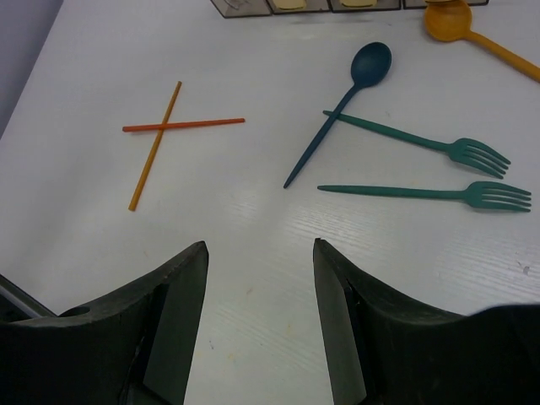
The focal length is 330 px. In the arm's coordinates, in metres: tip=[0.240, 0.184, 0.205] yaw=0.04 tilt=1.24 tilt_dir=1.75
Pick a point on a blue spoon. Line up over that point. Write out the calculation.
Blue spoon: pixel (370, 65)
Where the gripper would land: (346, 285)
Gap right in the picture ≈ 0.050 m
Gap up in the picture ≈ 0.213 m
Picture right, in the arm's axes = (cos(yaw), sin(yaw)) = (cos(0.04), sin(0.04)) = (0.999, 0.040)
Picture up, in the arm's axes = (-sin(yaw), cos(yaw)) = (-0.040, 0.999)
Move = gap right × picture right + gap up × picture up = 0.050 × (0.999, 0.040) + 0.213 × (-0.040, 0.999) = (0.041, 0.215) m
Target = tip + move = (0.240, 0.184) + (0.041, 0.215) = (0.281, 0.399) m
Distance to move = √(0.041² + 0.215²) = 0.219 m
Lined up already (within 0.02 m)? 0.219 ≥ 0.02, so no
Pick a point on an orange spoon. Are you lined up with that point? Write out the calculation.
Orange spoon: pixel (461, 25)
Where the gripper would land: (346, 285)
Gap right in the picture ≈ 0.135 m
Gap up in the picture ≈ 0.233 m
Picture right, in the arm's axes = (cos(yaw), sin(yaw)) = (cos(0.04), sin(0.04)) = (0.999, 0.040)
Picture up, in the arm's axes = (-sin(yaw), cos(yaw)) = (-0.040, 0.999)
Move = gap right × picture right + gap up × picture up = 0.135 × (0.999, 0.040) + 0.233 × (-0.040, 0.999) = (0.126, 0.238) m
Target = tip + move = (0.240, 0.184) + (0.126, 0.238) = (0.366, 0.422) m
Distance to move = √(0.126² + 0.238²) = 0.269 m
Lined up (within 0.02 m)? 0.269 ≥ 0.02, so no
